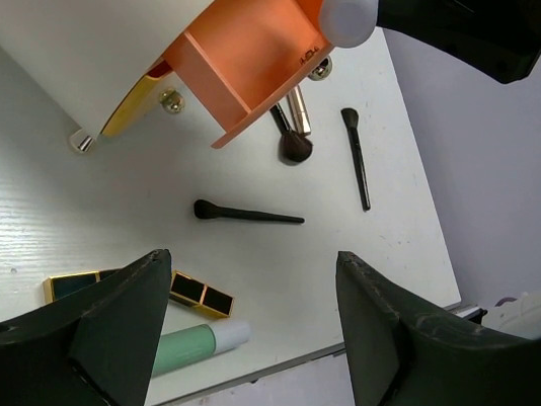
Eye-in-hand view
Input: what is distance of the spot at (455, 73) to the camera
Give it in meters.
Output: 0.879 m
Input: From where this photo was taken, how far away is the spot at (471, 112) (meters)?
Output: 0.851 m
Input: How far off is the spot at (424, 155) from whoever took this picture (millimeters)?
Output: 919 mm
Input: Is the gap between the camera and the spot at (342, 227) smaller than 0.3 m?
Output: No
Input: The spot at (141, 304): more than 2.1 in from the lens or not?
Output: Yes
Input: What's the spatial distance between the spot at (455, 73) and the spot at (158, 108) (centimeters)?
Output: 70.4 cm
